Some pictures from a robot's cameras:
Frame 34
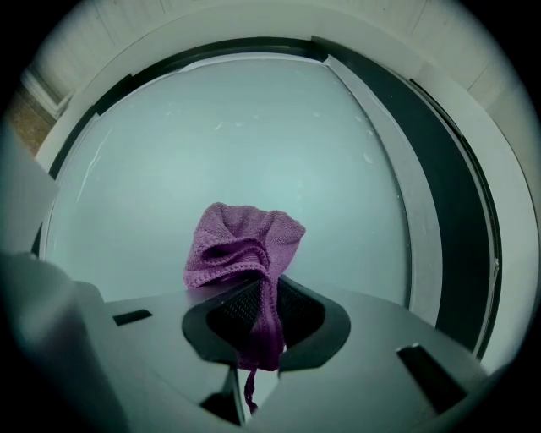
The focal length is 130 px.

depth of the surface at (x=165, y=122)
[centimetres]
19.2
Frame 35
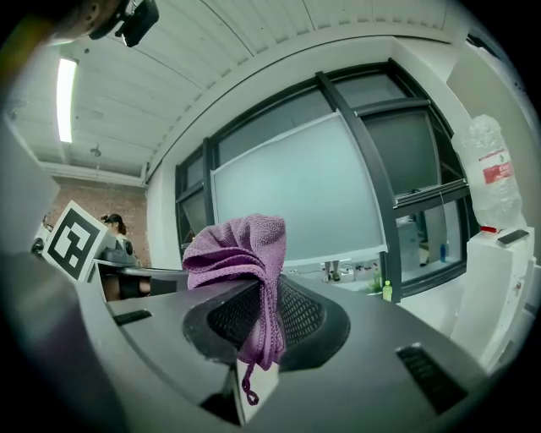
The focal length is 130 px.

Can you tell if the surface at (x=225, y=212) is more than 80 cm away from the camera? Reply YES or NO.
YES
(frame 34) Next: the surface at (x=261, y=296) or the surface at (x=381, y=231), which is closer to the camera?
surface at (x=261, y=296)
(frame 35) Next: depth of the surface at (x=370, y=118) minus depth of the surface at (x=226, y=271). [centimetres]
64.0
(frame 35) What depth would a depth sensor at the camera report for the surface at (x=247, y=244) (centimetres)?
10.3
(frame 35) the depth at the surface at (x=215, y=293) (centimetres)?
6.7
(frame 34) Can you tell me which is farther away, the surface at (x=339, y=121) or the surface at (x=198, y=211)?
surface at (x=339, y=121)
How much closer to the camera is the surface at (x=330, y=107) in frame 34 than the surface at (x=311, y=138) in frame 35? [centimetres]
80.0
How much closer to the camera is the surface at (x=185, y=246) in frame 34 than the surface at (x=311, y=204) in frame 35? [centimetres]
87.7
